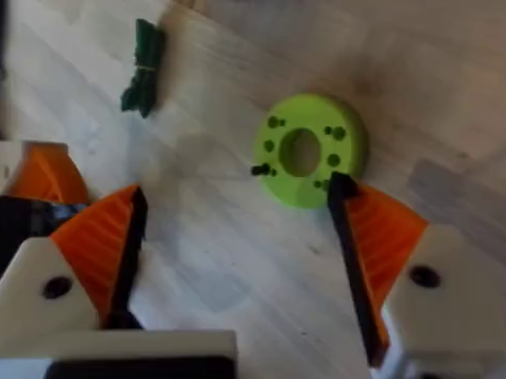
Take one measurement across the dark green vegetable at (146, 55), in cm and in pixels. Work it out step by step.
Physical span ≈ 9.5 cm
Endpoints: (136, 110), (152, 23)
Span in the image = √((152 − 136)² + (110 − 23)²) = 88 px
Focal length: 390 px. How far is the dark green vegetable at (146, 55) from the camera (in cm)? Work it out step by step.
Distance from the camera = focal length × physical span ÷ span in the image = 390 × 9.5 ÷ 88 = 42.1 cm
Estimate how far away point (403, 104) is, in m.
0.269
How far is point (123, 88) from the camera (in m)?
0.490
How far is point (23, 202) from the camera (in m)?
0.316
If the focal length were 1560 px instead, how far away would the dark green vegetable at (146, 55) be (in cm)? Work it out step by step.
Distance from the camera = focal length × physical span ÷ span in the image = 1560 × 9.5 ÷ 88 = 168.4 cm
